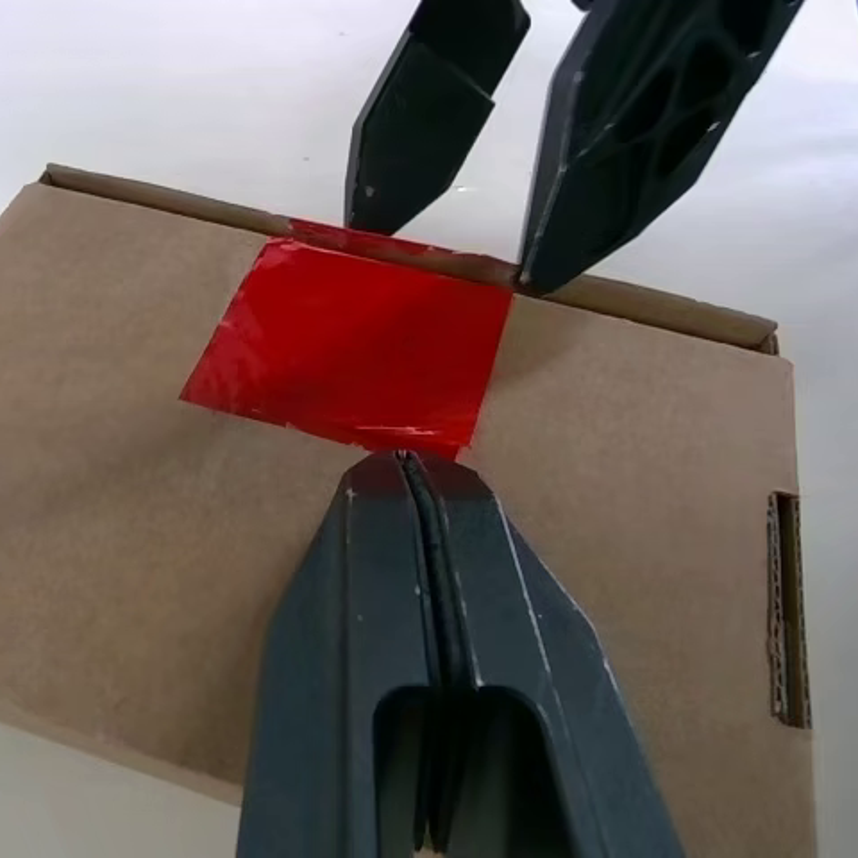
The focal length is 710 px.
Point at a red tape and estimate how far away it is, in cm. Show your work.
Position in the image: (349, 349)
Endpoints: (226, 314), (487, 382)
Span in pixels = √((487 − 226)² + (382 − 314)²) = 270 px
Physical span ≈ 4.6 cm
Distance from the camera = focal length × physical span ÷ span in pixels = 710 × 4.6 ÷ 270 = 12.1 cm
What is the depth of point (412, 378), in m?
0.114
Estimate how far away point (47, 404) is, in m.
0.110
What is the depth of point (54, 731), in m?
0.084
